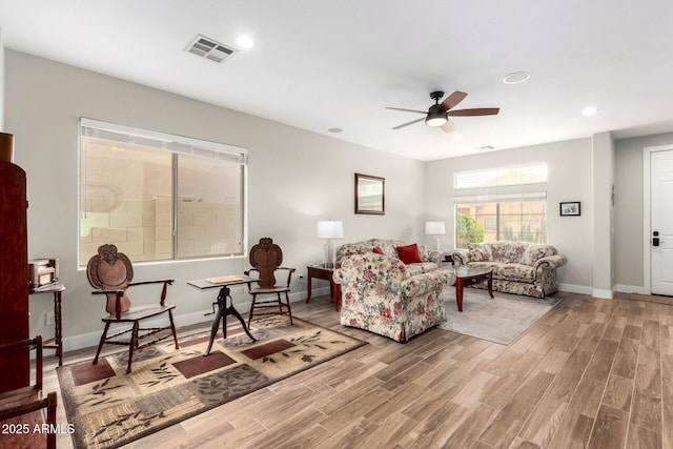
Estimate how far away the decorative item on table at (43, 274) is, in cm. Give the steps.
Edge pixels: (43, 258), (43, 287)
Actual size ≈ 24.0 cm
Apparent size = 287 − 258 = 29 px
Focal length ≈ 320 px
Depth = focal length × actual size ÷ apparent size = 320 × 24.0 ÷ 29 = 264.8 cm
